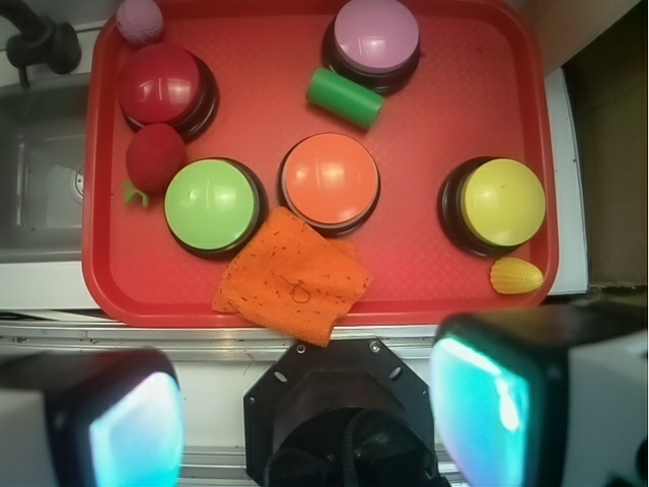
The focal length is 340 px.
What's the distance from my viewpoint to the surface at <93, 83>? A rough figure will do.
0.28 m
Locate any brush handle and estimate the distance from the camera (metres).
Not in frame
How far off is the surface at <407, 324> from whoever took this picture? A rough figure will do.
0.27 m
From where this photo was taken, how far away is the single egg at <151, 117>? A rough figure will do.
Not in view
